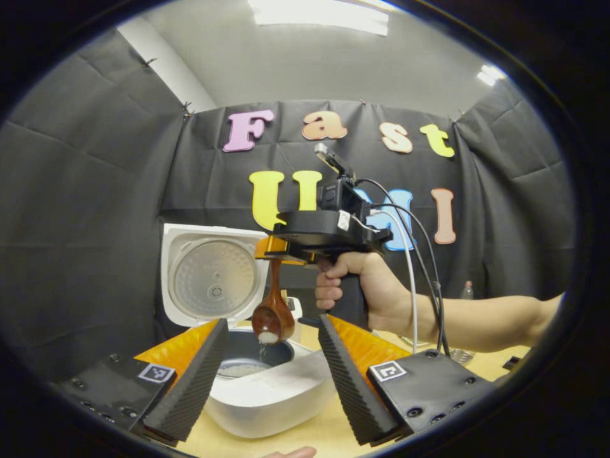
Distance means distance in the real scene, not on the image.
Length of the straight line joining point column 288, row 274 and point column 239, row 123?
101.1 centimetres.
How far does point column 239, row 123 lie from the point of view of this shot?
102.4 centimetres.
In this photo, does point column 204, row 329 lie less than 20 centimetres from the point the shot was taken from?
Yes.
